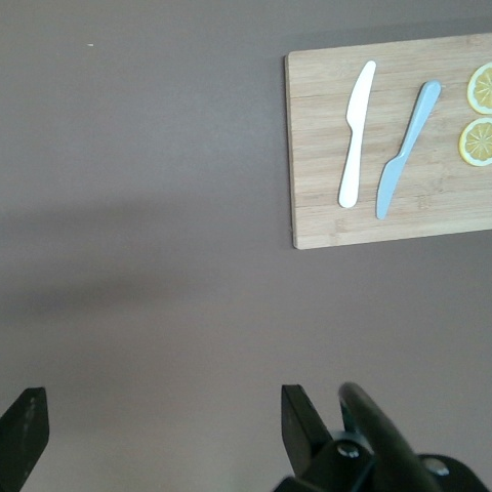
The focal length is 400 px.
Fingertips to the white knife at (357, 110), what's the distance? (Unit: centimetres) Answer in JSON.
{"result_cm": 43.6}
